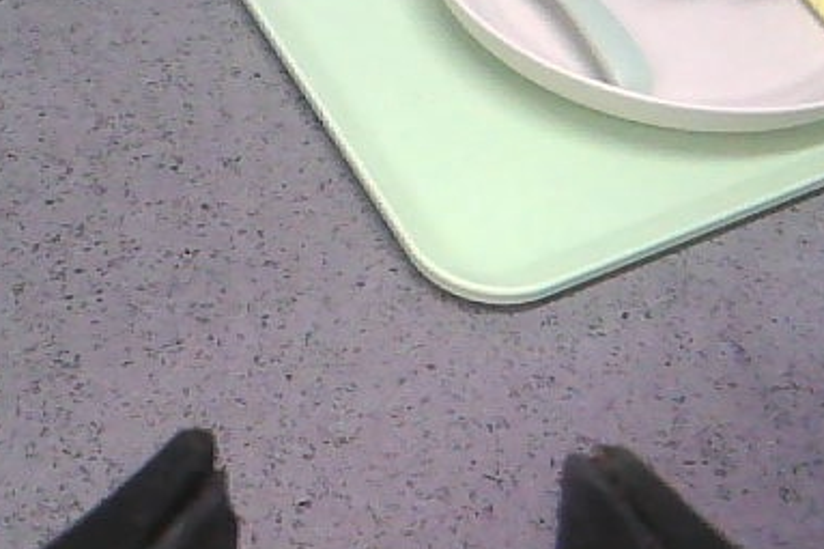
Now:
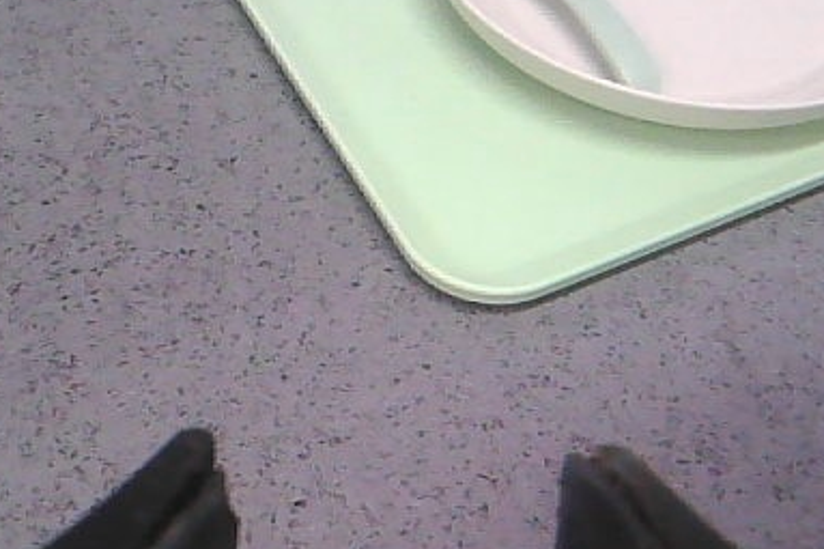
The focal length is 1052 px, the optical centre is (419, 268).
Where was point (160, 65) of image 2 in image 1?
[164, 64]
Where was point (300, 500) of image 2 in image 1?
[304, 501]
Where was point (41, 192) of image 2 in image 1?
[45, 192]
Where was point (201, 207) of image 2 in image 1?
[205, 207]
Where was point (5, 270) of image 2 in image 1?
[9, 270]
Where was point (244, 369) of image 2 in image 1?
[248, 369]
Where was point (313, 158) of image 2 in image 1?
[317, 157]
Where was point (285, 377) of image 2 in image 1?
[289, 377]
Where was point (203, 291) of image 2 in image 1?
[207, 291]
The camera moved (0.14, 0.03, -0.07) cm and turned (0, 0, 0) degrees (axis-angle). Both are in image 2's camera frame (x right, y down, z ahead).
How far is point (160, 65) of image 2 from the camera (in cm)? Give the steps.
In image 1: (164, 64)
Lens distortion: small
Without the rotation = (164, 64) rotated by (0, 0, 0) degrees = (164, 64)
Disparity in x = 164 − 160 = 4 px, too small to triangulate
Estimated depth ≈ 41.7 cm
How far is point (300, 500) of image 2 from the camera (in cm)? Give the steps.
In image 1: (304, 501)
Lens distortion: small
Without the rotation = (304, 501) rotated by (0, 0, 0) degrees = (304, 501)
Disparity in x = 304 − 300 = 4 px, too small to triangulate
Estimated depth ≈ 30.5 cm
